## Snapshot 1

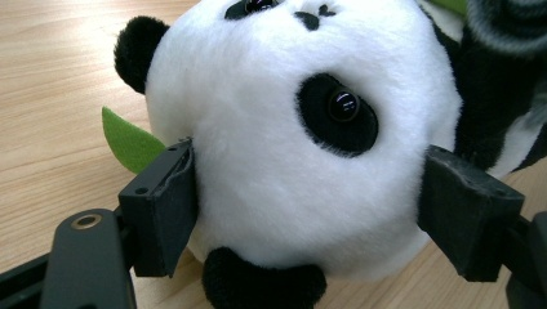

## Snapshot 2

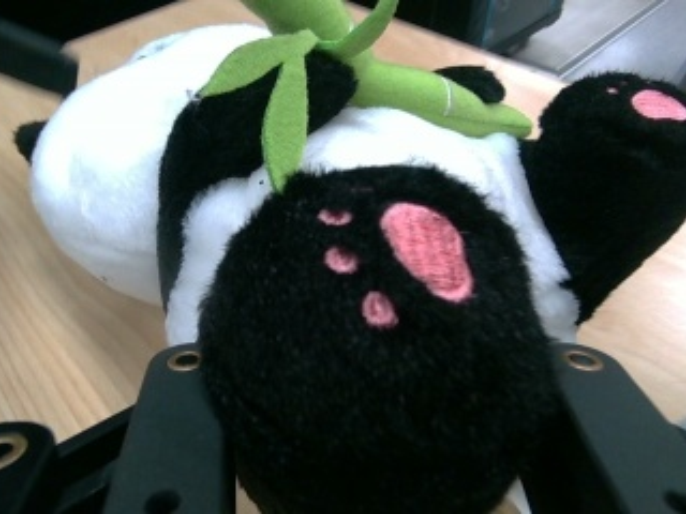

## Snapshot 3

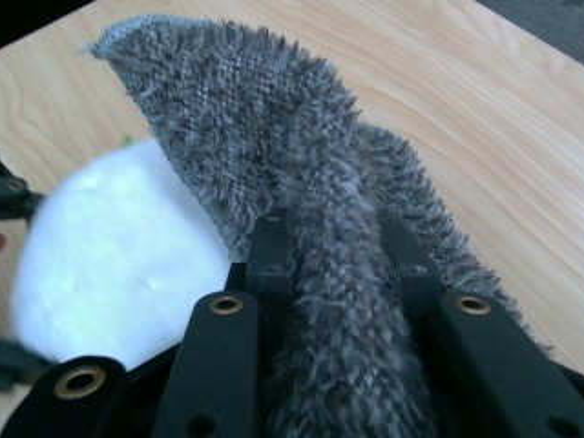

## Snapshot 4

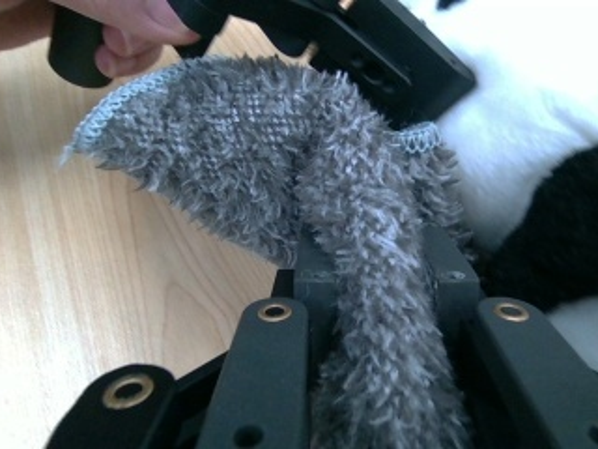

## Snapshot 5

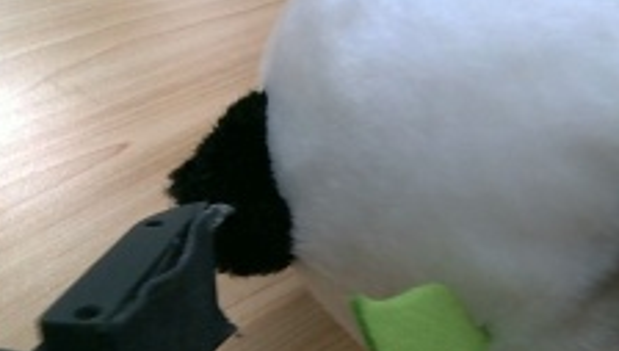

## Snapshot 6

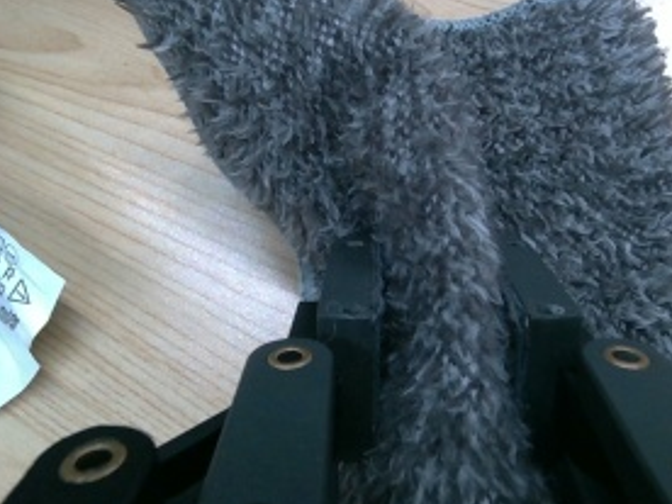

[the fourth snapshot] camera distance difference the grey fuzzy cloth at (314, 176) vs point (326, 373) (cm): 2.1
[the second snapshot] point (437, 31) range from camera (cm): 138.2
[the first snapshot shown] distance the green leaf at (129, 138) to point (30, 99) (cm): 10.5
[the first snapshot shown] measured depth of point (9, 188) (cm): 13.4
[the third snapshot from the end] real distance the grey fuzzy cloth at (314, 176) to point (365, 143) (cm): 1.5
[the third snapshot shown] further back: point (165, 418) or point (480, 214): point (480, 214)
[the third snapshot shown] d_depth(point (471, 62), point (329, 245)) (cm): 21.9
